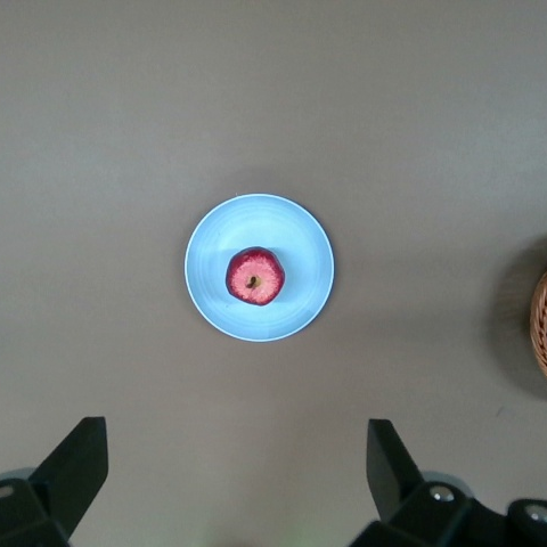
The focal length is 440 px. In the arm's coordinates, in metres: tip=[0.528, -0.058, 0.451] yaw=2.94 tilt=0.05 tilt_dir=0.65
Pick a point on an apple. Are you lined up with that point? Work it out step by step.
Apple: at (255, 277)
Spot straight below the gripper: (265, 291)
Gap right in the picture: about -0.012 m
Gap up in the picture: about 0.018 m
Picture right, in the arm's axes = (cos(yaw), sin(yaw)) = (cos(2.94), sin(2.94)) = (-0.980, 0.200)
Picture up, in the arm's axes = (-sin(yaw), cos(yaw)) = (-0.200, -0.980)
Move = gap right * picture right + gap up * picture up = -0.012 * (-0.980, 0.200) + 0.018 * (-0.200, -0.980) = (0.008, -0.020) m
Goal = tip + move = (0.528, -0.058) + (0.008, -0.020) = (0.536, -0.078) m
Length of the move = sqrt(0.008^2 + (-0.020)^2) = 0.022 m
Lined up (within 0.02 m)? 0.022 >= 0.02, so no
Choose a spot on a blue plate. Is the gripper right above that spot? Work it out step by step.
Blue plate: at (311, 245)
Spot straight below the gripper: (265, 291)
Gap right in the picture: about 0.061 m
Gap up in the picture: about 0.052 m
Picture right, in the arm's axes = (cos(yaw), sin(yaw)) = (cos(2.94), sin(2.94)) = (-0.980, 0.200)
Picture up, in the arm's axes = (-sin(yaw), cos(yaw)) = (-0.200, -0.980)
Move = gap right * picture right + gap up * picture up = 0.061 * (-0.980, 0.200) + 0.052 * (-0.200, -0.980) = (-0.070, -0.039) m
Goal = tip + move = (0.528, -0.058) + (-0.070, -0.039) = (0.458, -0.097) m
Length of the move = sqrt((-0.070)^2 + (-0.039)^2) = 0.080 m
Lined up (within 0.02 m)? 0.080 >= 0.02, so no
